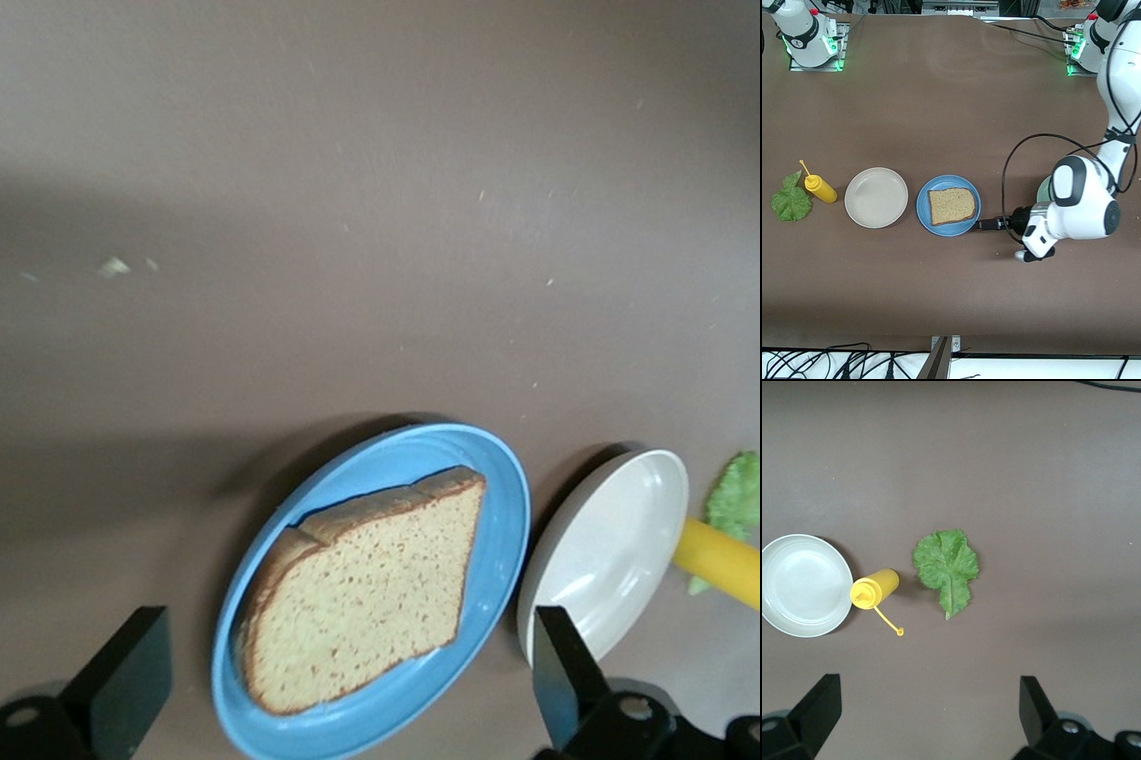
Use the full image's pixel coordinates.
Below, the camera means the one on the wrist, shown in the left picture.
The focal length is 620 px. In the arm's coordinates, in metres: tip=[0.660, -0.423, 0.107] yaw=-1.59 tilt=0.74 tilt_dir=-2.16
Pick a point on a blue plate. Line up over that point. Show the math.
Blue plate: pixel (499, 515)
Spot straight below the gripper: (193, 445)
Gap right in the picture ≈ 0.169 m
Gap up in the picture ≈ -0.110 m
Picture right, in the arm's axes = (cos(yaw), sin(yaw)) = (cos(-1.59), sin(-1.59)) = (-0.019, -1.000)
Picture up, in the arm's axes = (-sin(yaw), cos(yaw)) = (1.000, -0.019)
Move = gap right × picture right + gap up × picture up = 0.169 × (-0.019, -1.000) + (-0.110) × (1.000, -0.019) = (-0.113, -0.167) m
New position = tip + move = (0.660, -0.423) + (-0.113, -0.167) = (0.547, -0.590) m
Length of the move = √((-0.113)² + (-0.167)²) = 0.202 m
Lined up already (within 0.02 m)? 0.202 ≥ 0.02, so no
